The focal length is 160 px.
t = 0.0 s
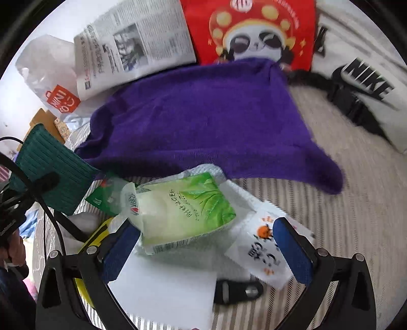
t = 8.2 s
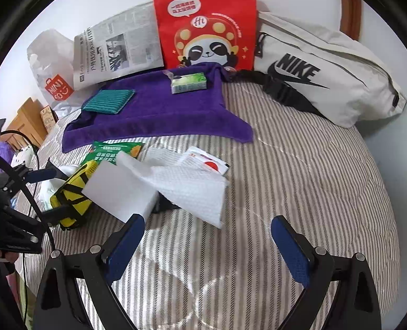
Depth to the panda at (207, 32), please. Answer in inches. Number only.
11
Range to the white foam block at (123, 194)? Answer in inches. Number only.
6
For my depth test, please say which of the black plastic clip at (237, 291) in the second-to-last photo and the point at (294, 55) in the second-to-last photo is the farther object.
point at (294, 55) in the second-to-last photo
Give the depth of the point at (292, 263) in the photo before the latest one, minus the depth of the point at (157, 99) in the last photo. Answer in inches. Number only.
-10
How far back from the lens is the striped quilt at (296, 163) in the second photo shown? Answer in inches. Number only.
8
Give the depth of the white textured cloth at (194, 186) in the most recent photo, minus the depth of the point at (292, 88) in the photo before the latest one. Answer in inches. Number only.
-3
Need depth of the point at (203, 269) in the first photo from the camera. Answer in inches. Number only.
5
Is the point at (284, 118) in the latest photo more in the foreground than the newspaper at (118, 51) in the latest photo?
Yep
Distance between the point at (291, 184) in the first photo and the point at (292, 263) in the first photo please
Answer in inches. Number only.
4
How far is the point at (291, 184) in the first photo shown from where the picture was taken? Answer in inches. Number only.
6
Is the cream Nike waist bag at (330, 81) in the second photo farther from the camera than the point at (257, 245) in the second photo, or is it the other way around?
cream Nike waist bag at (330, 81) in the second photo
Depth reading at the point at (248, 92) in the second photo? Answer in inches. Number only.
13
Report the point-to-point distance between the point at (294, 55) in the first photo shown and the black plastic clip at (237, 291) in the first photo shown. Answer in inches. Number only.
14
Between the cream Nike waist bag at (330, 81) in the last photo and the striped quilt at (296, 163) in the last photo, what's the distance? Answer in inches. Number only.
7
